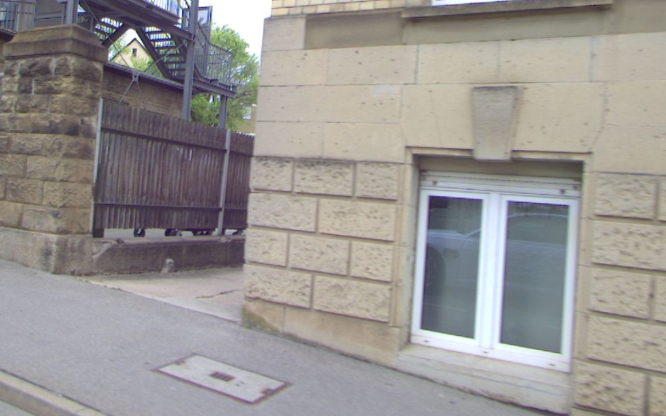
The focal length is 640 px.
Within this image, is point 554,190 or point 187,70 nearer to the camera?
point 554,190

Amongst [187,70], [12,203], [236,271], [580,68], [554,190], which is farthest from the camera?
[187,70]

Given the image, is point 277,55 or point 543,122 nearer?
point 543,122

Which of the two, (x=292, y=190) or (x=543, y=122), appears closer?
(x=543, y=122)

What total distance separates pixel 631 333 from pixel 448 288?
1.41 m

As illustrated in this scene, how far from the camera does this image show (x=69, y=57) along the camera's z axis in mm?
6592

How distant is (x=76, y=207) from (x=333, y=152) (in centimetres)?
318

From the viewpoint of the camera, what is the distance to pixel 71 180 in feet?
22.1

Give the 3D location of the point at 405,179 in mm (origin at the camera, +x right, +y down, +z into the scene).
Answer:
(552, -219, 5235)

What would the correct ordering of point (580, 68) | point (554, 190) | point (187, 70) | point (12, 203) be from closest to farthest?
1. point (580, 68)
2. point (554, 190)
3. point (12, 203)
4. point (187, 70)

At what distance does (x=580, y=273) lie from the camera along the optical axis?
5033 mm

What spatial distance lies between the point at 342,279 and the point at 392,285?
417 mm

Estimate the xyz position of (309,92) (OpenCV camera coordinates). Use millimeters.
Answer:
(-213, -961, 5533)

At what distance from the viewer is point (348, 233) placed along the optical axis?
535cm

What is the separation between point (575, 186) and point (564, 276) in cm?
69

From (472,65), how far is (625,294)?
1.85 m

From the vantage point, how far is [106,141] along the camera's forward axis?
7387 millimetres

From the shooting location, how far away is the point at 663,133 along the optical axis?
4592 millimetres

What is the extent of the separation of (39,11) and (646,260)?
1887cm

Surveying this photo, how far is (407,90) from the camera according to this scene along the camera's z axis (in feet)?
17.1

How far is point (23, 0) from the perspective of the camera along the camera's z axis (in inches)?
793

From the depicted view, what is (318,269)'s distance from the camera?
5458 millimetres

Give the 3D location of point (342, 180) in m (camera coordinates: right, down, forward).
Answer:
(0.06, -0.22, 5.37)
